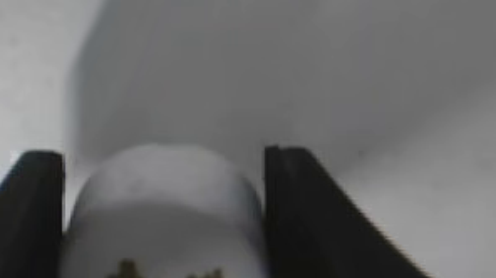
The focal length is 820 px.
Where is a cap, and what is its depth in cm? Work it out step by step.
Pixel: (166, 258)
Edge pixels: (61, 259), (265, 259)
Apparent size = 265 - 61 = 204 px
Actual size ≈ 2.6 cm
Depth = focal length * actual size / apparent size = 820 * 2.6 / 204 = 10.5 cm
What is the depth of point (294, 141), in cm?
12.8
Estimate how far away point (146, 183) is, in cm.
10.6
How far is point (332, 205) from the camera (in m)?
0.098
